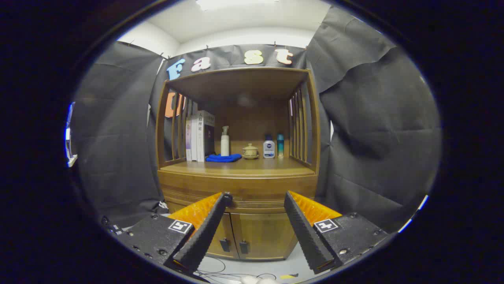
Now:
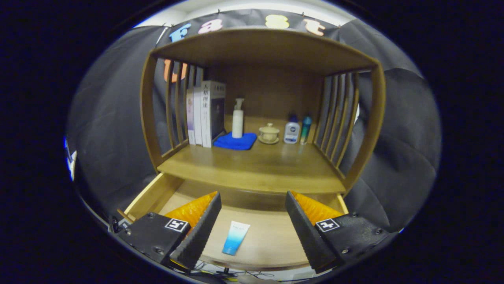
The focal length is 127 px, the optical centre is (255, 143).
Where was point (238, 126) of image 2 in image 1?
[226, 147]
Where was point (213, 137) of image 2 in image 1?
[206, 155]
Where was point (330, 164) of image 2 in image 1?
[301, 163]
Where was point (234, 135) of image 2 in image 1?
[222, 155]
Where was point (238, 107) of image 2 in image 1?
[224, 133]
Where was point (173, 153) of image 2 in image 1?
[174, 162]
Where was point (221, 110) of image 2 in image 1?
[211, 135]
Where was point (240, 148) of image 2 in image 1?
[228, 160]
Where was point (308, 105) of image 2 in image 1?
[280, 126]
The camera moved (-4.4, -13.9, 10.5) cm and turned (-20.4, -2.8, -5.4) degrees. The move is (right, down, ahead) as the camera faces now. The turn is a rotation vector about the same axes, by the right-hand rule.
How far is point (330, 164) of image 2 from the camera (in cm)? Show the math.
Match in image 1: (301, 163)
Lens distortion: too large to triangulate
Depth by eye ≈ 35.8 cm
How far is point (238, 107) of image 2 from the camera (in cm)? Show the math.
Match in image 1: (224, 133)
Lens distortion: too large to triangulate
Depth by eye ≈ 50.5 cm
